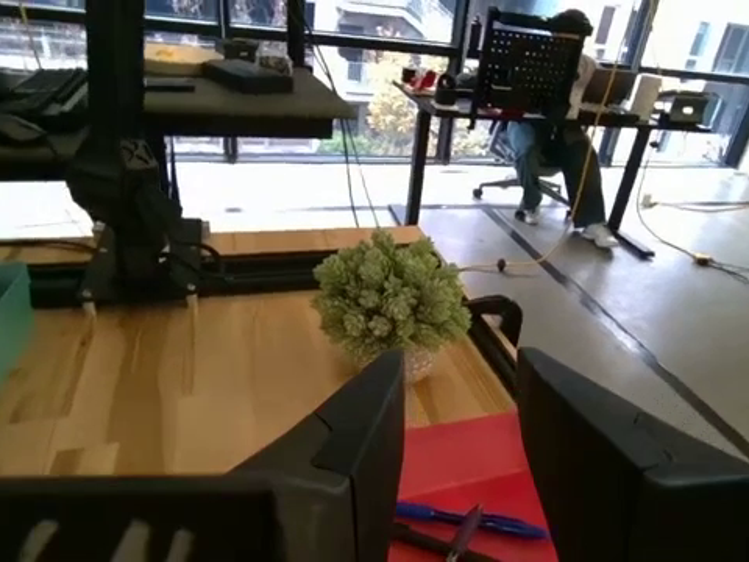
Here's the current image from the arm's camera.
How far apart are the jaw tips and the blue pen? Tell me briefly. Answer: 32.6cm from the fingertips.
